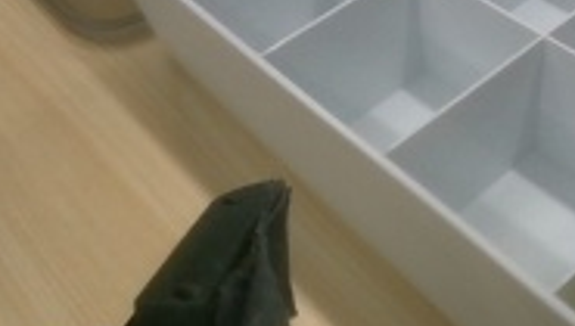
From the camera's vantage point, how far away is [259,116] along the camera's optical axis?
9.34 inches

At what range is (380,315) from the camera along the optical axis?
21.9 centimetres

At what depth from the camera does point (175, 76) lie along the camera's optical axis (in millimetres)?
319

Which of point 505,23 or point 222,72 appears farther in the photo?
point 222,72

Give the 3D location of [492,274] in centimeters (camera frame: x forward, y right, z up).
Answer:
(14.2, 4.5, -2.4)

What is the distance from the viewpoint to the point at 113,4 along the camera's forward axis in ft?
1.18

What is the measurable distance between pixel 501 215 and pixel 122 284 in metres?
0.14

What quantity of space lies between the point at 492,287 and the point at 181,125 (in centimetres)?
18.0

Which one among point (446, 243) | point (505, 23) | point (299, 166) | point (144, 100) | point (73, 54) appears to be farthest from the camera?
point (73, 54)

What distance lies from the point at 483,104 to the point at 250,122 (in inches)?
3.72

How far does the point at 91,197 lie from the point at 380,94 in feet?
0.40

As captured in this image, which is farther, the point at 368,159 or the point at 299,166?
the point at 299,166

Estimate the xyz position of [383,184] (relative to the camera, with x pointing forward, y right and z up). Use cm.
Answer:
(16.5, 2.4, -0.5)

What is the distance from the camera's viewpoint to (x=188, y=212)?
10.49 inches

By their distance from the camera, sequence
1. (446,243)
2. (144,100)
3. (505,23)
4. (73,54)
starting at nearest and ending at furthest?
(446,243) < (505,23) < (144,100) < (73,54)

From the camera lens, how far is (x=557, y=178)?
0.759 feet

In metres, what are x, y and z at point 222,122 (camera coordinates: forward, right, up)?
(0.293, -0.026, 0.017)

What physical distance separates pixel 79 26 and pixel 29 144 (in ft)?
0.23

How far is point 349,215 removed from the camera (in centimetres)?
22.6

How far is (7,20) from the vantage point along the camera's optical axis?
1.235 feet

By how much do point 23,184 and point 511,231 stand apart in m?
0.20

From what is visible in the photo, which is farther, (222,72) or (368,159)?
(222,72)

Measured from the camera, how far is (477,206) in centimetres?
23.2
